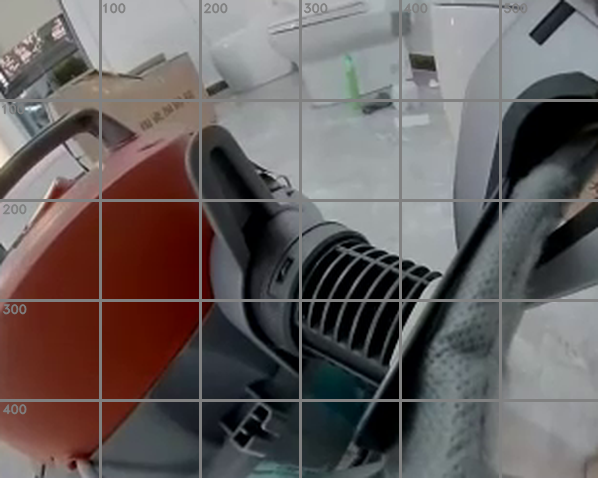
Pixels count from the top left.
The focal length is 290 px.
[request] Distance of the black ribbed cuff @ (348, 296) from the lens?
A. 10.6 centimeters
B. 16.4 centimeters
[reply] A
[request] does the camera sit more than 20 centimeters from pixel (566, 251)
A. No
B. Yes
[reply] A
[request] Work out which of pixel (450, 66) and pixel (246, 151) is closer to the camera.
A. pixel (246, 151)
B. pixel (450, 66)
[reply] B
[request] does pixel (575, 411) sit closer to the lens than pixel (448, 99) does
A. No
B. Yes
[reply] B
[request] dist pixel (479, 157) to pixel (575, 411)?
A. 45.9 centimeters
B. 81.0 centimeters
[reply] A
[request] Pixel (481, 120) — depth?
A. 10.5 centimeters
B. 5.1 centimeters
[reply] A
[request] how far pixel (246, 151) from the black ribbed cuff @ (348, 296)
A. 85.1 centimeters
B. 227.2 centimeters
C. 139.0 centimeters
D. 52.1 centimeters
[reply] C
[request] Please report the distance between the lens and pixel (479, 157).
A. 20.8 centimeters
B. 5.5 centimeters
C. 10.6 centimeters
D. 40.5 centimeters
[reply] C
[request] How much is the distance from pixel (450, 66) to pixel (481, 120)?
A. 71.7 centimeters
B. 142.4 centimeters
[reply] A
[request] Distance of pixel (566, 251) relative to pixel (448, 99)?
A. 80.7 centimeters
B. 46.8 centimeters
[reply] A
